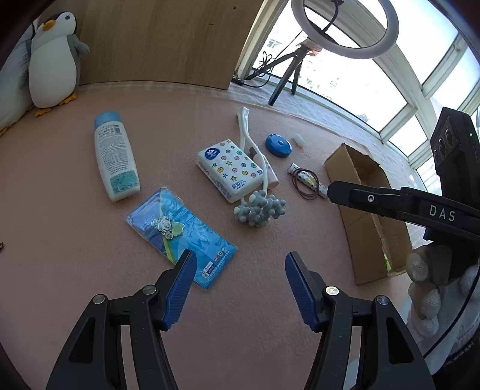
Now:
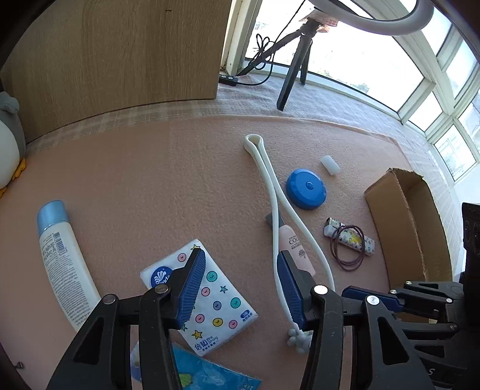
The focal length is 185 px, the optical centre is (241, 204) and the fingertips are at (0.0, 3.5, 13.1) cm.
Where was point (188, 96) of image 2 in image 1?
[209, 84]
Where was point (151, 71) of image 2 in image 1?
[190, 61]
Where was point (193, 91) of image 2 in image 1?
[213, 82]
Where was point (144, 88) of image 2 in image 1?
[182, 71]
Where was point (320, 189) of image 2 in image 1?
[287, 146]
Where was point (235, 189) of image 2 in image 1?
[232, 134]
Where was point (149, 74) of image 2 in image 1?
[188, 63]
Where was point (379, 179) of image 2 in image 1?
[334, 152]
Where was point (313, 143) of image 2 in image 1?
[289, 127]
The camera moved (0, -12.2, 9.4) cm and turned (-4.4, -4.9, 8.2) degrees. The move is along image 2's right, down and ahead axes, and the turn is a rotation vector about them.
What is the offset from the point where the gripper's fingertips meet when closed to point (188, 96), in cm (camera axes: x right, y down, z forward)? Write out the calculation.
In image 1: (209, 84)
Lens distortion: too large to triangulate
Estimated depth ≈ 24.6 cm
Right of the camera ≈ -8.2 cm
Down from the camera ≈ -17.0 cm
Offset = (right, down, depth) − fingertips = (-8.2, -17.0, 24.6) − (0.0, 3.5, 13.1) = (-8.2, -20.5, 11.5) cm
If I closed now, would that point be between the fingertips? no
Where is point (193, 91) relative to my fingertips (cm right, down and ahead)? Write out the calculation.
In image 1: (213, 82)
Lens distortion: too large to triangulate
Estimated depth ≈ 24.2 cm
Right of the camera ≈ -7.4 cm
Down from the camera ≈ -17.5 cm
Offset = (right, down, depth) − fingertips = (-7.4, -17.5, 24.2) − (0.0, 3.5, 13.1) = (-7.4, -21.0, 11.1) cm
If I closed now, would that point be between the fingertips? no
